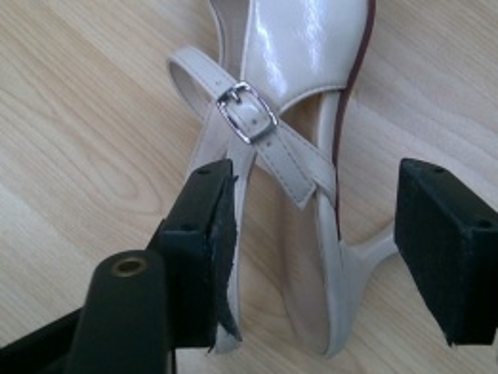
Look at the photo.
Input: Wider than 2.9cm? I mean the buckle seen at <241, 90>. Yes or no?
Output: no
